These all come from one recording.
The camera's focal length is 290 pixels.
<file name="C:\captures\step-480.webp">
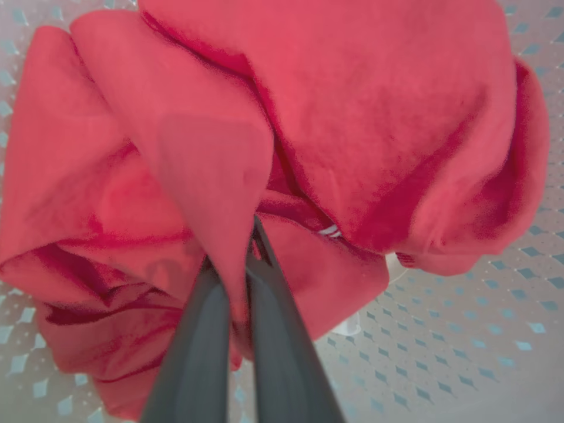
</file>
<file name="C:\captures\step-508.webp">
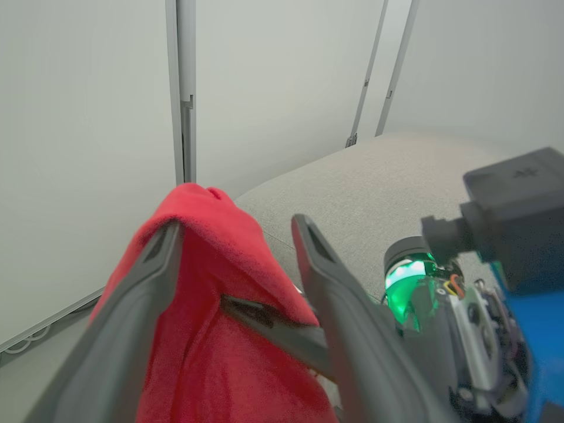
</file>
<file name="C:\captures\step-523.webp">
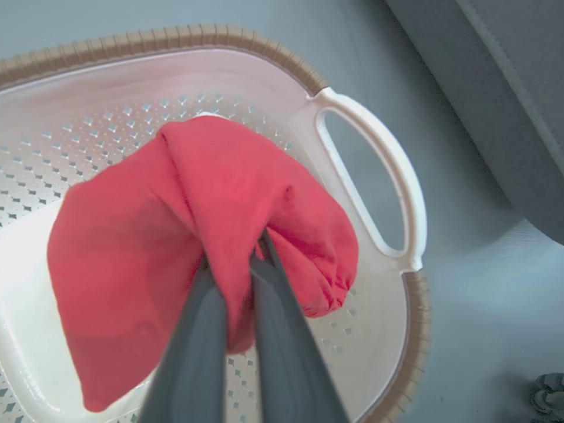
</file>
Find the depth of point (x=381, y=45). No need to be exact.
roughly 16 inches

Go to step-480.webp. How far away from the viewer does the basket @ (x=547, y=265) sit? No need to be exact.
roughly 6 inches

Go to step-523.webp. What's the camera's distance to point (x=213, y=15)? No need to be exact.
roughly 13 inches

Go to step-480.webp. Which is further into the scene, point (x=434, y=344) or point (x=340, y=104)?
point (x=434, y=344)

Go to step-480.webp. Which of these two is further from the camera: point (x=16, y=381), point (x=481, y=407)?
point (x=481, y=407)

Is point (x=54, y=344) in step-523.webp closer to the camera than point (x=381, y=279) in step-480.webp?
no

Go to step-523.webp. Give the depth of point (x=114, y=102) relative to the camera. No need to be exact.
roughly 6 inches

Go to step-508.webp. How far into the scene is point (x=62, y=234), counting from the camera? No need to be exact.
roughly 21 inches

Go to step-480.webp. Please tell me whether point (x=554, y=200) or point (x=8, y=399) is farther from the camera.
point (x=554, y=200)

